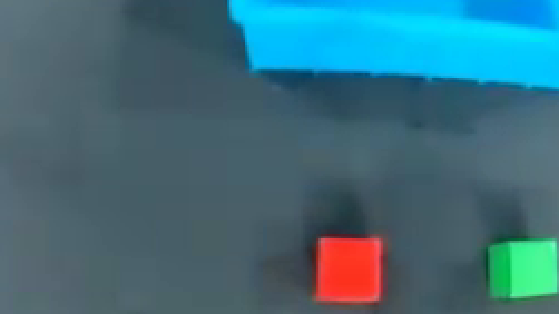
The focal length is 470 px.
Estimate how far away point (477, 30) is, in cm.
21.3
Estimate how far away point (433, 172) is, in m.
0.267
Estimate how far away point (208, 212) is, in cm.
25.4
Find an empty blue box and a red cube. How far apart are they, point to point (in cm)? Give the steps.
Empty blue box: pixel (433, 45), depth ~ 23.7 cm
Red cube: pixel (348, 266), depth ~ 22.4 cm
Offset in the image plane ~ 12.1 cm
Depth offset = 23.7 - 22.4 = 1.3 cm
Straight-line distance = sqrt(offset in the image plane**2 + depth offset**2) = sqrt(12.1**2 + 1.3**2) = 12.2 cm
